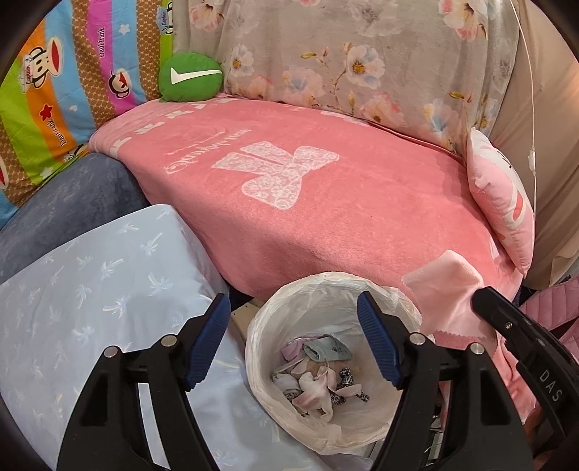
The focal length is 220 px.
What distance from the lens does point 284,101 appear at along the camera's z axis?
0.883 meters

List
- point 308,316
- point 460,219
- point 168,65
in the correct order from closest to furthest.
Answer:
point 308,316
point 460,219
point 168,65

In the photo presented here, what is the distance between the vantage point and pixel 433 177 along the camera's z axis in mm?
528

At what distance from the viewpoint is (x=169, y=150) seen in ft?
1.615

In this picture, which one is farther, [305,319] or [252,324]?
[305,319]

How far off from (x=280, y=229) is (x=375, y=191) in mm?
232

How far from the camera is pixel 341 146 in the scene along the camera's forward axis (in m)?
0.577

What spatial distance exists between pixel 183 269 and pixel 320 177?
0.320 m

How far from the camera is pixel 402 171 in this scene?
0.525 meters

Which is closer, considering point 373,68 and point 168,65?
point 373,68

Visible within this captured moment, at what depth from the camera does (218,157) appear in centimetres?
47.5

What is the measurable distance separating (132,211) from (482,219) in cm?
110.8

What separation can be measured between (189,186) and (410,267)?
1.431 ft

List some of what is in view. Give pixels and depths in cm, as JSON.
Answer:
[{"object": "bin atop crumpled scraps", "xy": [311, 391], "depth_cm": 32.6}, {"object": "lined trash bin", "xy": [268, 319], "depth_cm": 27.3}, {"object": "grey cloth pouch", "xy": [328, 348], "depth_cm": 42.2}]

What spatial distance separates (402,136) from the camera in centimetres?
72.0

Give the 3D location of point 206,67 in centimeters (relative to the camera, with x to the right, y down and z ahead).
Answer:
(-45.1, -87.0, 82.8)

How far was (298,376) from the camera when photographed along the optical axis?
1.226 ft

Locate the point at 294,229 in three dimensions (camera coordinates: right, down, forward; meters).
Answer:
(0.000, -0.012, 0.352)
